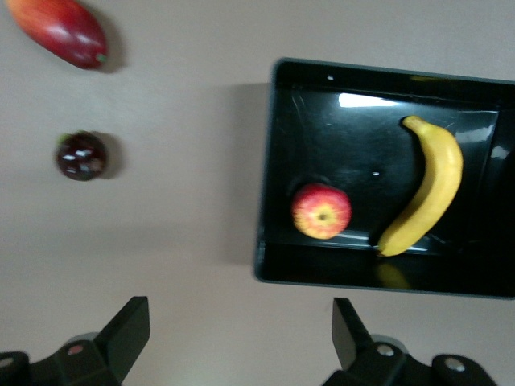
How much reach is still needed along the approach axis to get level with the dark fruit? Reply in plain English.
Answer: Estimated 216mm.
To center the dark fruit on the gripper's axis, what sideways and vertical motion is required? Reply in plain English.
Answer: Move the gripper 206mm left and 93mm up.
